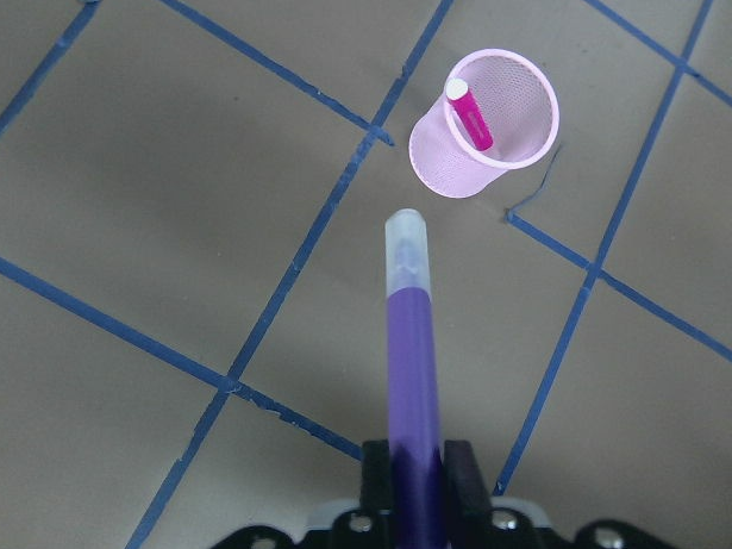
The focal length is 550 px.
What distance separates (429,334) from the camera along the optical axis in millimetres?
178

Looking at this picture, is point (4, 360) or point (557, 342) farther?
point (557, 342)

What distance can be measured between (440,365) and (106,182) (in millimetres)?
292

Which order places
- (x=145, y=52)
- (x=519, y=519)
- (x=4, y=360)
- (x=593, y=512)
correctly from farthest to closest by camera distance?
1. (x=593, y=512)
2. (x=145, y=52)
3. (x=4, y=360)
4. (x=519, y=519)

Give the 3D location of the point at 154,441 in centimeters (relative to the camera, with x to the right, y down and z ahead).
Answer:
(-15.3, 12.1, 40.1)

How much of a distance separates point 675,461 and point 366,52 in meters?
0.45

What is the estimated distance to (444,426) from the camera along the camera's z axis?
444mm

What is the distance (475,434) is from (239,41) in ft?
1.21

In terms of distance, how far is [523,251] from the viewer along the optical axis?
471 millimetres

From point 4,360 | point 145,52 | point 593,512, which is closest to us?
point 4,360

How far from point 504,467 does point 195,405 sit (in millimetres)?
251

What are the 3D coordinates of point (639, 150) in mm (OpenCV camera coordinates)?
(252, -114, 503)

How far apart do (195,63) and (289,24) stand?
0.08 m

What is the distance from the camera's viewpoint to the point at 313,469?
42.1cm

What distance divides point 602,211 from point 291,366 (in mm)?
306

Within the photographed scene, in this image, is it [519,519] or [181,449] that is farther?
[181,449]

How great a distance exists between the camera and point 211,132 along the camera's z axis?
1.404ft

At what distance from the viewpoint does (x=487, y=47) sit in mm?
481

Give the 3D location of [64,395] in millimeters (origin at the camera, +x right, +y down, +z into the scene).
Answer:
(-213, 86, 392)

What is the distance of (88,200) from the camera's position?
40.6cm

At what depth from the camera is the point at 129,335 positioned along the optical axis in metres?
0.40

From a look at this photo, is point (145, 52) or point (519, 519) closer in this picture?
point (519, 519)

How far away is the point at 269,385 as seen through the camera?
1.378ft
